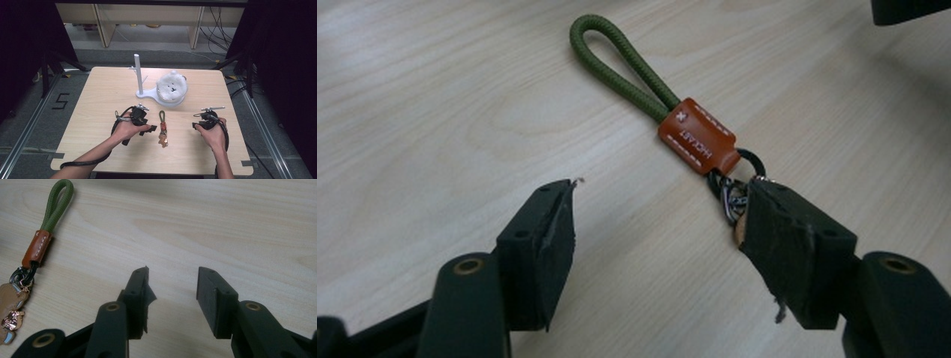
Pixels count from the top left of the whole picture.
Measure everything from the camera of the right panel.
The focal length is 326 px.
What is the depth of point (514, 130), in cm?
14.4
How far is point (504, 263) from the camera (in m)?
0.07
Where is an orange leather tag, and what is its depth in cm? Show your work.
Pixel: (696, 138)
Endpoints: (671, 114), (732, 168)
Size in the image = sqrt((732 - 671)^2 + (168 - 114)^2) = 81 px
Real size: about 3.8 cm
Distance from the camera = focal length * real size / size in the image = 326 * 3.8 / 81 = 15.3 cm
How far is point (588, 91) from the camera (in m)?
0.16
